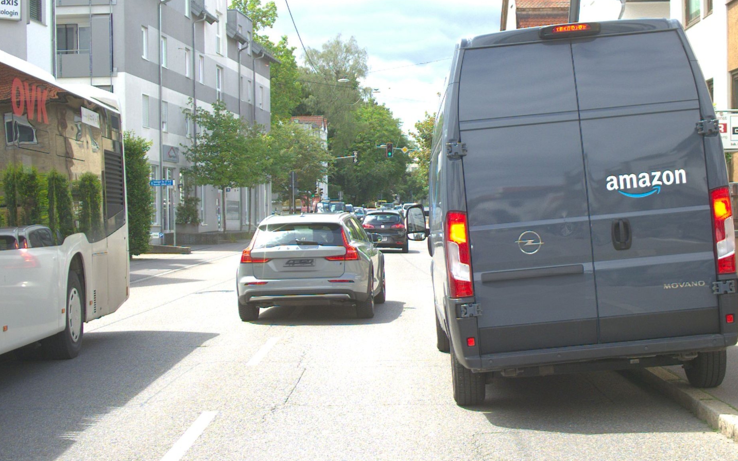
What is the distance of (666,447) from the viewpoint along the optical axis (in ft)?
28.3

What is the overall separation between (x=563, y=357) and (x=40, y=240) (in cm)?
525

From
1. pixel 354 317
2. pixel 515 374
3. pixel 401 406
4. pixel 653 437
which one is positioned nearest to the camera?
pixel 653 437

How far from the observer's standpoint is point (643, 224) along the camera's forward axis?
9407 millimetres

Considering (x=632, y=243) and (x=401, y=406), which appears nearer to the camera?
(x=632, y=243)

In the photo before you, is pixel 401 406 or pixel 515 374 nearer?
pixel 515 374

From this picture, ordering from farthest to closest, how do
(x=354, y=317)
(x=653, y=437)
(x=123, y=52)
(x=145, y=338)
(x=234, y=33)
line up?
(x=234, y=33) → (x=123, y=52) → (x=354, y=317) → (x=145, y=338) → (x=653, y=437)

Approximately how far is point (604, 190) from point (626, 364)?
1577 mm

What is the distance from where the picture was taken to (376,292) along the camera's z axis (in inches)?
714

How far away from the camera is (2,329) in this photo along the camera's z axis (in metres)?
11.2

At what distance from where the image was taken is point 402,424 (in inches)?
377

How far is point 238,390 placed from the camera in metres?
11.5

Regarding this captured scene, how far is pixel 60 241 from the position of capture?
43.4 feet

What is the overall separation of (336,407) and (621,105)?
3.10m

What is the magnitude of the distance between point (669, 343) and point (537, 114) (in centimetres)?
181

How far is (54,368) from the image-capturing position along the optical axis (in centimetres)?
1350

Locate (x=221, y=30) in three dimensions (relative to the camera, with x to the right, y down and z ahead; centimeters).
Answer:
(-756, -1019, 6988)

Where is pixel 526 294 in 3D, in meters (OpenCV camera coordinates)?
(1.09, 0.44, 9.46)

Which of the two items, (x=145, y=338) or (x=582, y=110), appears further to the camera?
(x=145, y=338)

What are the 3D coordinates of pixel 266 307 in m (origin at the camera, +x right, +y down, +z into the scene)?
(-1.41, 1.05, 18.69)

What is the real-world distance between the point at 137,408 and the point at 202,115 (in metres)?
56.2

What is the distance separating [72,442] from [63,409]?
181cm

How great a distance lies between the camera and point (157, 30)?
5823 centimetres
